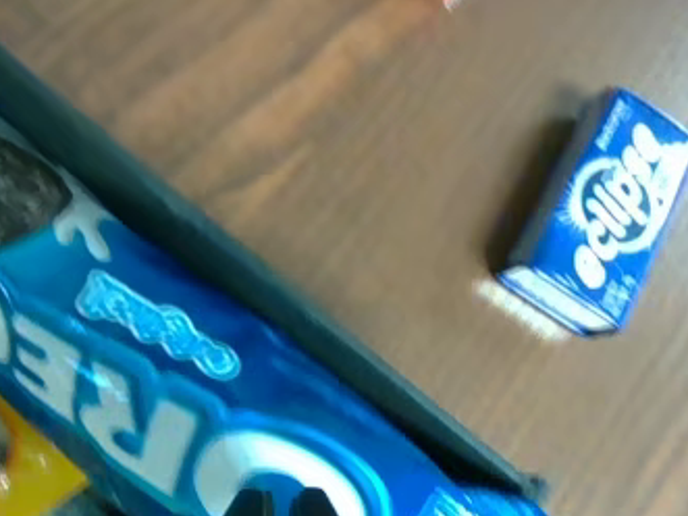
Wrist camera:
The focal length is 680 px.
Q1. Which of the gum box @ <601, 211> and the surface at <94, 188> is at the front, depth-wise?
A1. The surface at <94, 188>

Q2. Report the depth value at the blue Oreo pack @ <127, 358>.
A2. Roughly 11.8 cm

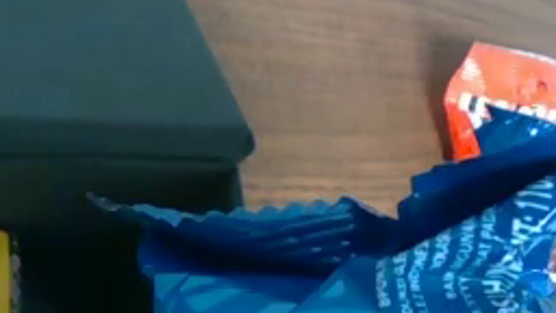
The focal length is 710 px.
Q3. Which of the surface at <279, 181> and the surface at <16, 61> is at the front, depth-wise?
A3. The surface at <16, 61>

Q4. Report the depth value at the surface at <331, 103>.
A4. Roughly 26.8 cm

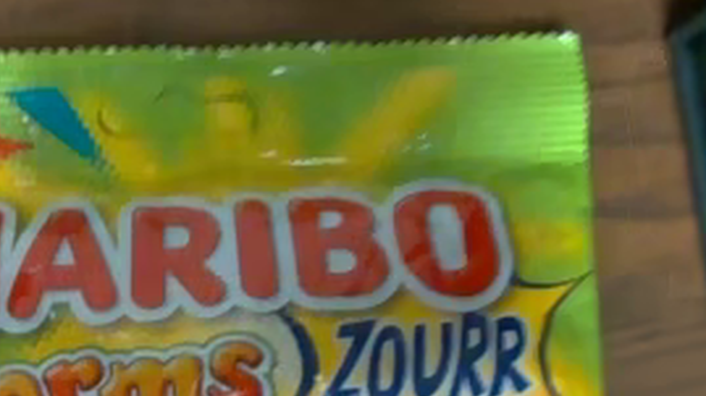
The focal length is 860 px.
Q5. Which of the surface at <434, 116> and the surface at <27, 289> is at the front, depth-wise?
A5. The surface at <27, 289>

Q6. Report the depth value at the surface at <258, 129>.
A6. Roughly 15.0 cm

